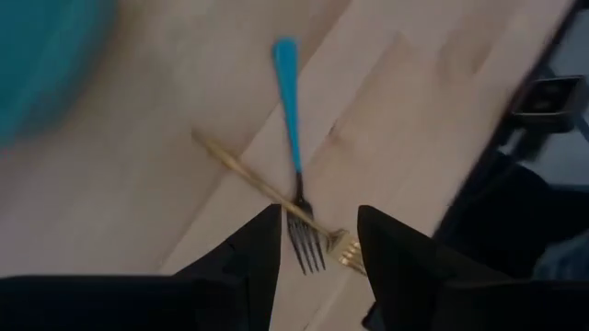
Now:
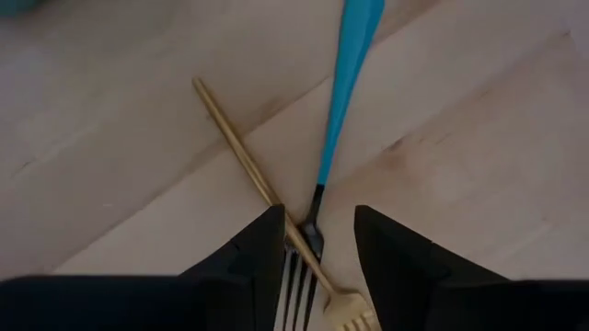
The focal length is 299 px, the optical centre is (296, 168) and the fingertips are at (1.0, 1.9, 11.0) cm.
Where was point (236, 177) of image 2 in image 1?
[242, 186]
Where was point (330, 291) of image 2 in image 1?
[327, 235]
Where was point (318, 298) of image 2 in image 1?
[322, 243]
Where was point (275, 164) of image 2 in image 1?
[264, 168]
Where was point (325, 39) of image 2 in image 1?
[268, 78]
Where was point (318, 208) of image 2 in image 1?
[302, 188]
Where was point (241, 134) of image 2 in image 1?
[237, 155]
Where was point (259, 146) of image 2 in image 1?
[250, 160]
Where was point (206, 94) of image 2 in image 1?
[203, 138]
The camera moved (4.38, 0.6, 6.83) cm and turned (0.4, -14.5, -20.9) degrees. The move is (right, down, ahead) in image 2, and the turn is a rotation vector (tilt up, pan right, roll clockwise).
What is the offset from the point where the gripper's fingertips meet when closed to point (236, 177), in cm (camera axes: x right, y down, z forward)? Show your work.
In image 1: (242, 186)
Lens distortion: small
With the camera's turn undone = (242, 186) rotated by (-0.4, 14.5, 20.9) degrees = (313, 181)
Parallax in x = 313 − 236 = 77 px
Pixels from centre = 313 − 296 = 17 px
Depth = (focal length × move right − pixels from centre × move ahead) / parallax = (299 × 4.38 − 17 × 6.83) / 77 = (1309.62 − 116.11) / 77 = 1193.51 / 77 = 15.5 cm
Right of the camera = (x − centre x) × depth / focal length = (236 − 296) × 15.5 / 299 = -3.1 cm
Down from the camera = (y − centre y) × depth / focal length = (177 − 168) × 15.5 / 299 = 0.5 cm
Offset = (right, down, depth) − fingertips = (-3.1, 0.5, 15.5) − (1.0, 1.9, 11.0) = (-4.1, -1.4, 4.5) cm
Between the fingers? no
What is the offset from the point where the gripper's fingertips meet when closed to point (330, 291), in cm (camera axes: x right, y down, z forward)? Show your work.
In image 1: (327, 235)
Lens distortion: small
With the camera's turn undone = (327, 235) rotated by (-0.4, 14.5, 20.9) degrees = (377, 262)
Parallax in x = 377 − 330 = 47 px
Pixels from centre = 377 − 296 = 81 px
Depth = (focal length × move right − pixels from centre × move ahead) / parallax = (299 × 4.38 − 81 × 6.83) / 47 = (1309.62 − 553.23) / 47 = 756.39 / 47 = 16.1 cm
Right of the camera = (x − centre x) × depth / focal length = (330 − 296) × 16.1 / 299 = 1.8 cm
Down from the camera = (y − centre y) × depth / focal length = (291 − 168) × 16.1 / 299 = 6.6 cm
Offset = (right, down, depth) − fingertips = (1.8, 6.6, 16.1) − (1.0, 1.9, 11.0) = (0.8, 4.7, 5.1) cm
Between the fingers? no
